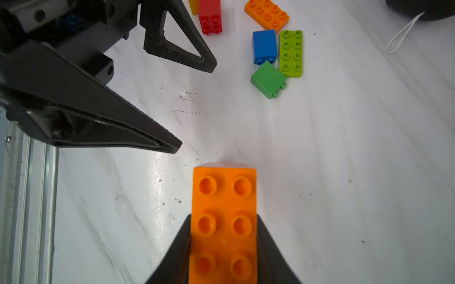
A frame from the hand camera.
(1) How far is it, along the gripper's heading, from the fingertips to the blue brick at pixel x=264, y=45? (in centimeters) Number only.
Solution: 19.0
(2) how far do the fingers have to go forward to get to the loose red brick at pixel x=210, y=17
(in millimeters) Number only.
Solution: 204
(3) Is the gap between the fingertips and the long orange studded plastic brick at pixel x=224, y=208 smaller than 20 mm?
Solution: No
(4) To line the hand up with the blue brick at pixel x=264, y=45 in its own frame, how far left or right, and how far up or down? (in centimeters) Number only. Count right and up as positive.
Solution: [+5.8, +9.4]
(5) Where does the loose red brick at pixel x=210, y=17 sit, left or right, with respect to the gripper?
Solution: left
